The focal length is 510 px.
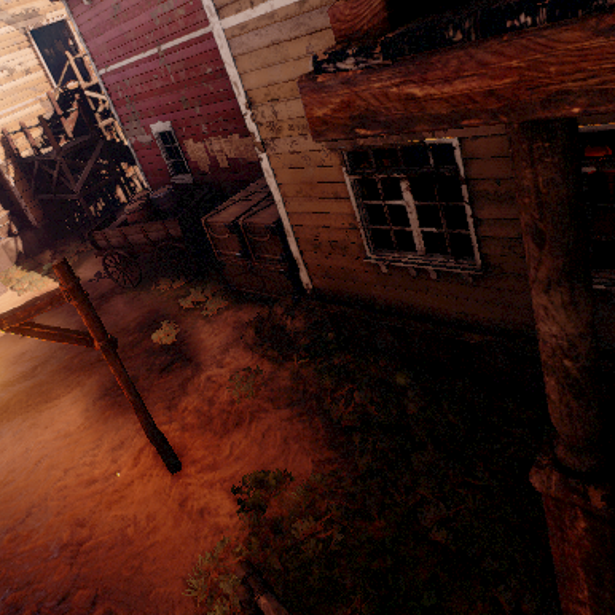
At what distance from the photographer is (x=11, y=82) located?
52.2 feet

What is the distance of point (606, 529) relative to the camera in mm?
2706

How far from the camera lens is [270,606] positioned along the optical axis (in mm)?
4432

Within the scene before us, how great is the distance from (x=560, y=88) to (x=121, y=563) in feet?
22.1

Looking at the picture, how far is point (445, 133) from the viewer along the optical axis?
4946 mm

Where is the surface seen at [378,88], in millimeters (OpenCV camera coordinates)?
(191, -607, 1379)

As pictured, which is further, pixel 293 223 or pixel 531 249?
pixel 293 223

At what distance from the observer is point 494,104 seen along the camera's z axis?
1233mm

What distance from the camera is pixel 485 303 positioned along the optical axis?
599 centimetres

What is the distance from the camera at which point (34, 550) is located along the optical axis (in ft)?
21.9

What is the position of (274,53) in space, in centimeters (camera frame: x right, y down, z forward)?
(-37, -289, 549)

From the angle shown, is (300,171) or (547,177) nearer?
(547,177)

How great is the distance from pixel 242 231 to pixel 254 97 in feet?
11.4

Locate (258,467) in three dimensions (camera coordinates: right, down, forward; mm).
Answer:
(-671, 2016, 6830)

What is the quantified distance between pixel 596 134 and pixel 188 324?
7804mm

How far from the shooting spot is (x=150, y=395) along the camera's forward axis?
8.69 m

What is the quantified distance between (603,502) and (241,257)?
7947 millimetres

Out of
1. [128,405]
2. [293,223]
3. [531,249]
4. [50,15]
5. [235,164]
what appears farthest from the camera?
[50,15]

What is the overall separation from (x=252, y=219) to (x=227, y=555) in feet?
17.7

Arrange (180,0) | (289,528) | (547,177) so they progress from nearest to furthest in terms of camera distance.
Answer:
(547,177) < (289,528) < (180,0)

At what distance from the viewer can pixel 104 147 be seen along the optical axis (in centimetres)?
1516

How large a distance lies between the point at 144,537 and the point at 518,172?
6.24m

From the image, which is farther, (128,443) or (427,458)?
(128,443)
